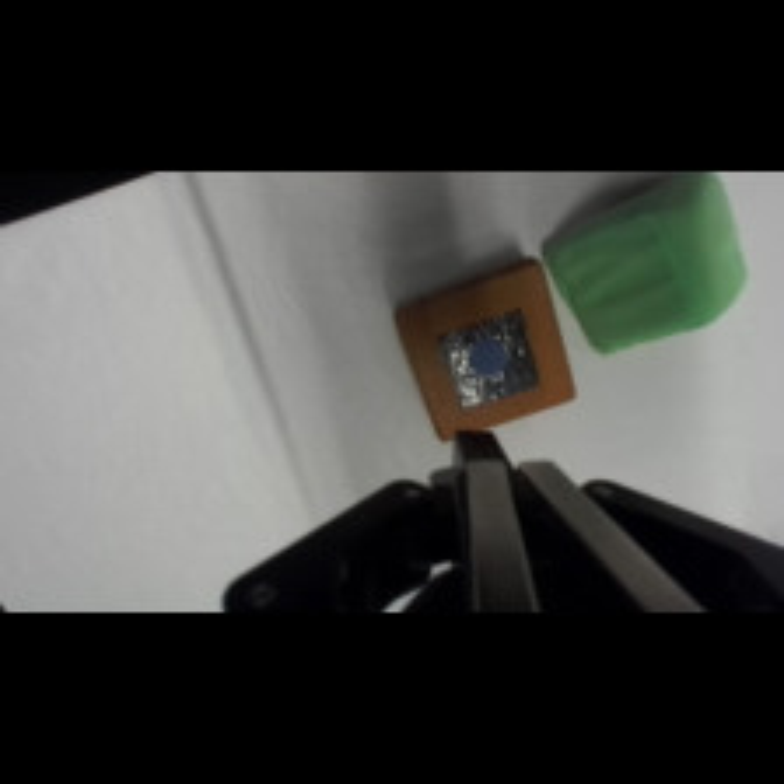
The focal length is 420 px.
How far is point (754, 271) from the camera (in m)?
0.27
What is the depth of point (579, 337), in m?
0.29
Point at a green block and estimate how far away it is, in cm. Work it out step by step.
Pixel: (666, 264)
Edges: (624, 204), (687, 329)
Span in the image = √((687 − 624)² + (329 − 204)²) = 140 px
Real span ≈ 7.9 cm
Distance from the camera = focal length × real span / span in the image = 420 × 7.9 / 140 = 23.7 cm
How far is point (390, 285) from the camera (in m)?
0.28
